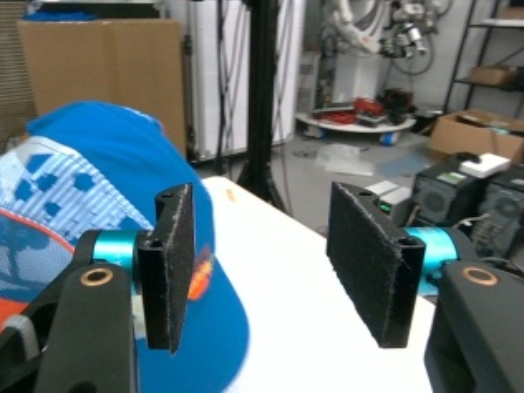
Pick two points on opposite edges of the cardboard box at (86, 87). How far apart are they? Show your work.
Real size ≈ 71.6 cm
Endpoints: (32, 87), (183, 87)
Size in pixels = 183 − 32 = 151 px
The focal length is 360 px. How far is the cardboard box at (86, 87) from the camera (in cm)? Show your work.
Distance = focal length × real size / size in pixels = 360 × 71.6 / 151 = 170.7 cm
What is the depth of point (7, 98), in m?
2.11
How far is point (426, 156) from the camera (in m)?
2.53
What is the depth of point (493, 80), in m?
2.45
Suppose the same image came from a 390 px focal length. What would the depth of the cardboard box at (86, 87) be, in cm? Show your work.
Distance = focal length × real size / size in pixels = 390 × 71.6 / 151 = 184.9 cm
